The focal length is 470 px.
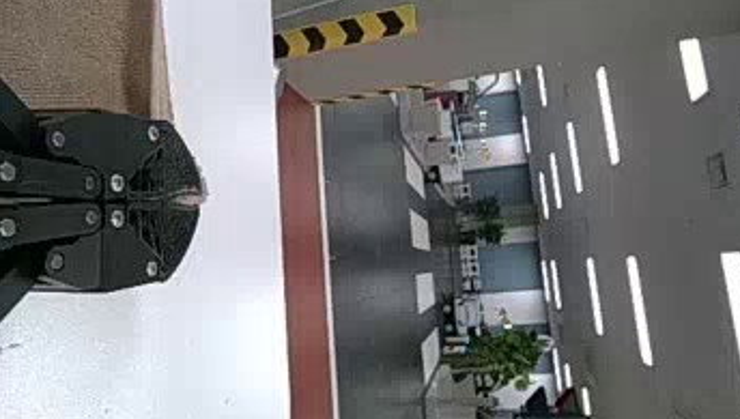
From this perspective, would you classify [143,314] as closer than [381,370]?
Yes

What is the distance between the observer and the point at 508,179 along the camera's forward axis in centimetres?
1133.5

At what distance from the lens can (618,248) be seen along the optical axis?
6.27 metres

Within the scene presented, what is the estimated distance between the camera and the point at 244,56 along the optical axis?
1.344 feet

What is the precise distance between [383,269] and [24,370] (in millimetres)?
4519

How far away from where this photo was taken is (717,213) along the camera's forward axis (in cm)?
353.6

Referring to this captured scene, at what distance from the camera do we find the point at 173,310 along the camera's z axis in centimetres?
28.6

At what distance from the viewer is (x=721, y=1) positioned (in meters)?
2.14

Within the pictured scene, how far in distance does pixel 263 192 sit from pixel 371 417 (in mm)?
3647

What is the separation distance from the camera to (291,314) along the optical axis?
8.135 ft

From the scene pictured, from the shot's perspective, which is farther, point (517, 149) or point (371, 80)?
point (517, 149)

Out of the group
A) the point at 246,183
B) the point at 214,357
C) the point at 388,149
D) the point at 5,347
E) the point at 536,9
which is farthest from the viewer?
the point at 388,149

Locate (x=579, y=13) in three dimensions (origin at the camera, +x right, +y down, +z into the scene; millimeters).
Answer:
(968, -905, 2152)

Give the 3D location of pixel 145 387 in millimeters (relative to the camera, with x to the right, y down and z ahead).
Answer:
(-125, 99, 256)

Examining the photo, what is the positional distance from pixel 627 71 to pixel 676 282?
2339mm

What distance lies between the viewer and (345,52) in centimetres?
232.7

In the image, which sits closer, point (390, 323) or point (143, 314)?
point (143, 314)

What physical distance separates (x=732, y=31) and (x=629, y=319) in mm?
4622

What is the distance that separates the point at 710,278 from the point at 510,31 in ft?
9.49

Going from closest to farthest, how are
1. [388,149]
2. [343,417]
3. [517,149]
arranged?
[343,417] → [388,149] → [517,149]

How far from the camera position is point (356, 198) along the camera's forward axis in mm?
3930

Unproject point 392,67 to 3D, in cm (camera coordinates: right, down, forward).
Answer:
(12.2, -77.7, 254.0)

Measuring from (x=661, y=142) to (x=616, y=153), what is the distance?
4.765ft
